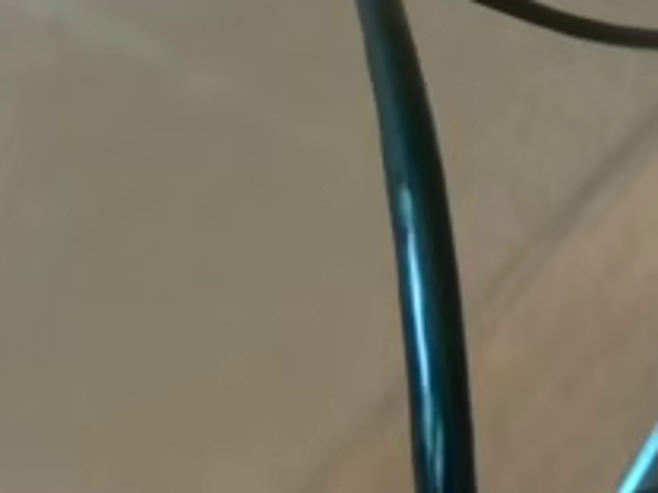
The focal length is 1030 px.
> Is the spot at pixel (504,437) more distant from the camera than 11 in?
yes
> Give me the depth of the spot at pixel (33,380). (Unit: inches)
~20.6 in
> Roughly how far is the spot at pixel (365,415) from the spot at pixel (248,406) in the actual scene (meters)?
~0.069 m
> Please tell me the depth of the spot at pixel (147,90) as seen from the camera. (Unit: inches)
~16.6 in
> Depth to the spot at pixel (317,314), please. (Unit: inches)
~20.8 in
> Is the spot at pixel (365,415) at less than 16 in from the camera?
no
